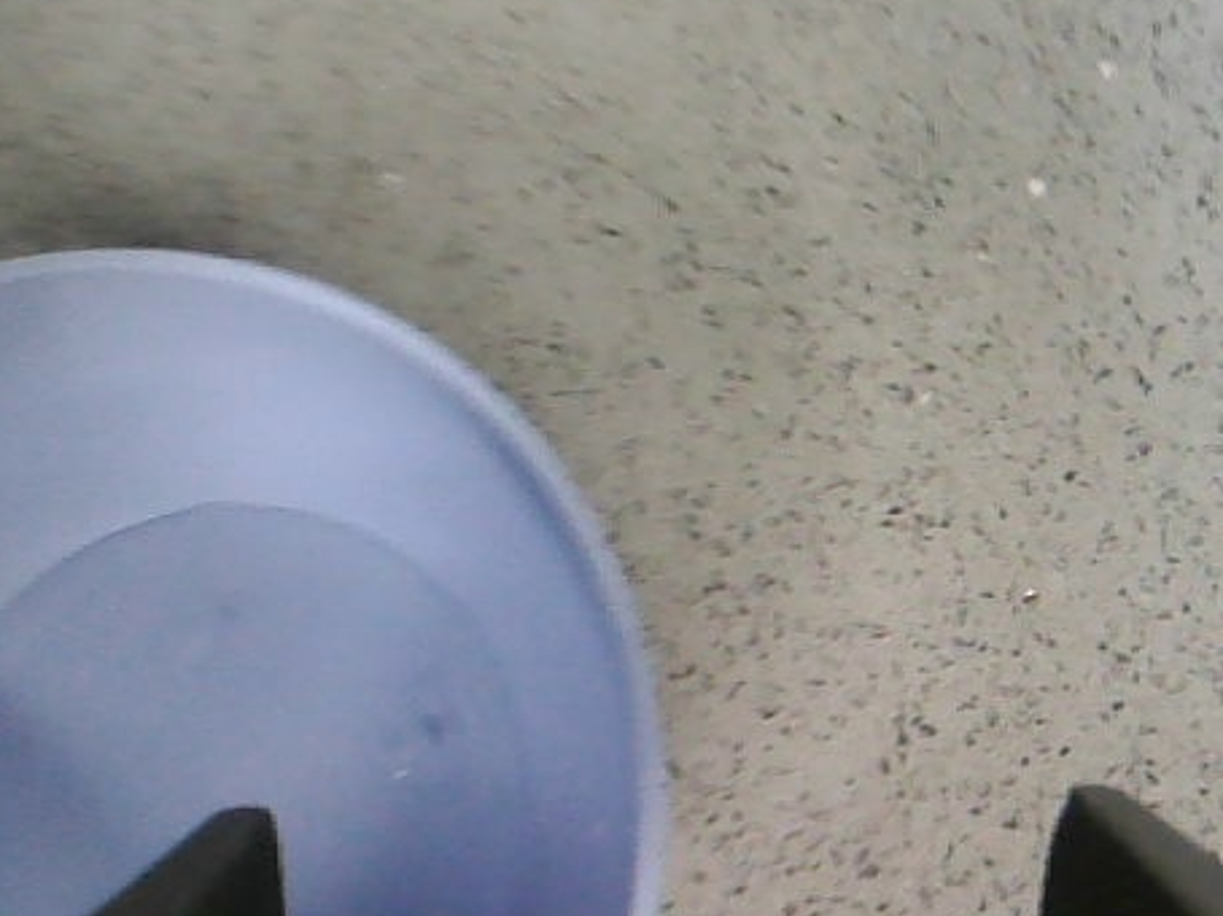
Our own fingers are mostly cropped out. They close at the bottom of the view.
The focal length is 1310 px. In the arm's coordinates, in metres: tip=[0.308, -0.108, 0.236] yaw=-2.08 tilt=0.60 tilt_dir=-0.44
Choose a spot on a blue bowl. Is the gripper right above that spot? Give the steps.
Blue bowl: pixel (176, 537)
Going straight down, the gripper lands at: (712, 876)
Offset right in the picture ≈ -0.090 m
Offset up in the picture ≈ 0.060 m
Picture right, in the arm's axes = (cos(yaw), sin(yaw)) = (cos(-2.08), sin(-2.08)) = (-0.487, -0.873)
Picture up, in the arm's axes = (-sin(yaw), cos(yaw)) = (0.873, -0.487)
Move = offset right * picture right + offset up * picture up = -0.090 * (-0.487, -0.873) + 0.060 * (0.873, -0.487) = (0.096, 0.049) m
New position = tip + move = (0.308, -0.108) + (0.096, 0.049) = (0.404, -0.059) m
Length of the move = sqrt(0.096^2 + 0.049^2) = 0.108 m
Lined up (within 0.02 m)? 0.108 >= 0.02, so no
